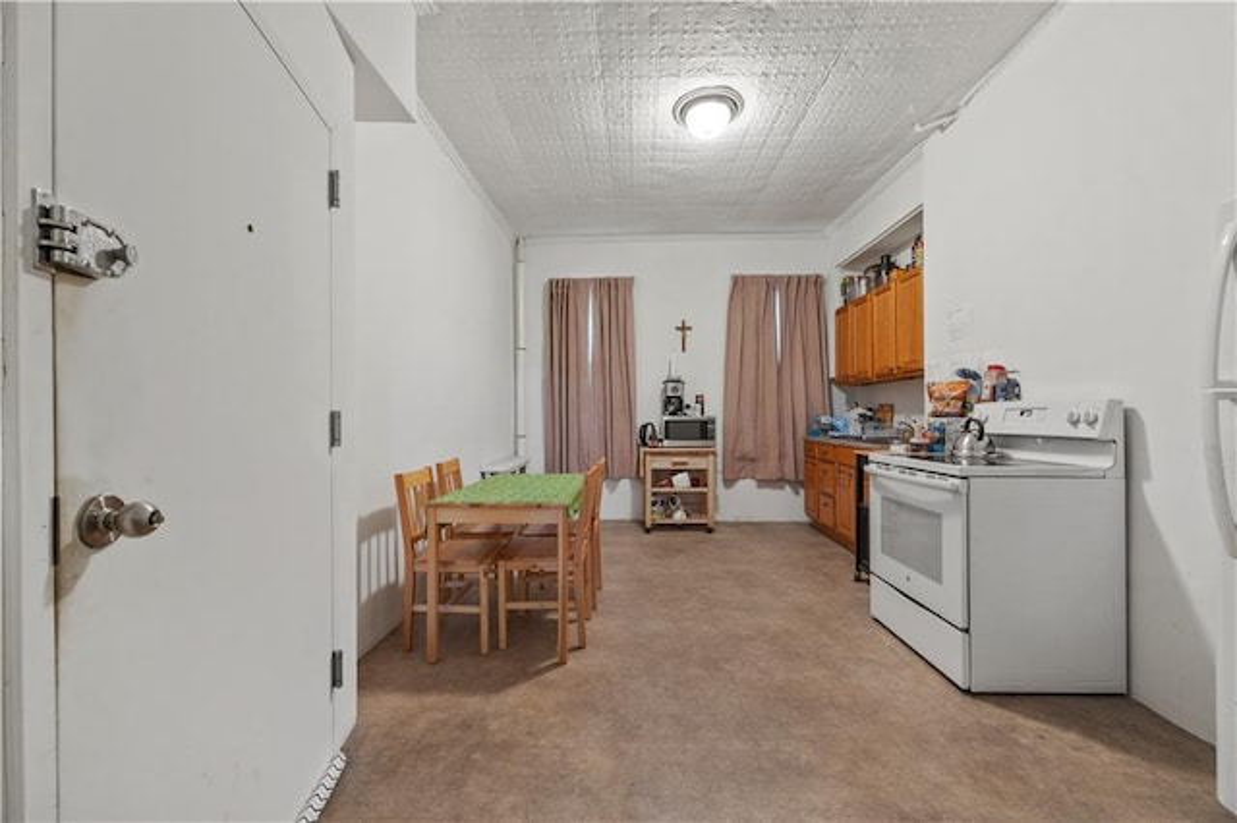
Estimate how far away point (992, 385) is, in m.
2.570
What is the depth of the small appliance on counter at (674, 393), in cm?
491.4
